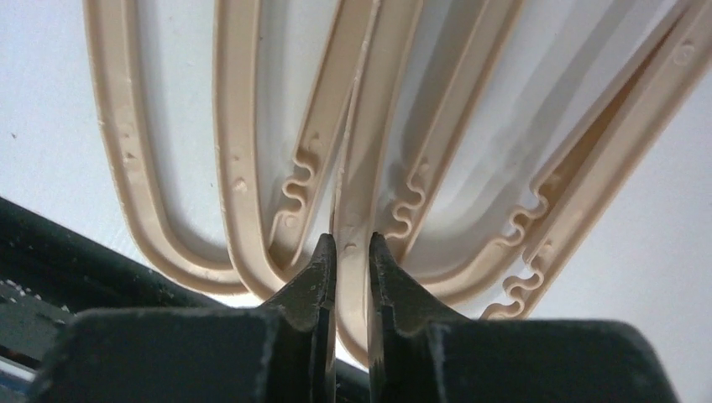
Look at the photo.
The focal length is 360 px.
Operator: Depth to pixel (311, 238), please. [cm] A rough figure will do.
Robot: 17 centimetres
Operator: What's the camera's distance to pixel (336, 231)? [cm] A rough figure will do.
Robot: 15 centimetres
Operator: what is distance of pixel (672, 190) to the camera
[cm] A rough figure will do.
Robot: 16 centimetres
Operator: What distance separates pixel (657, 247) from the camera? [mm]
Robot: 174 millimetres
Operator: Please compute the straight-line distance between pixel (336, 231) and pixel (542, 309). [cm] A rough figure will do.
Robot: 12 centimetres
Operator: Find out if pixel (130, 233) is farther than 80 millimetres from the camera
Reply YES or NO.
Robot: YES
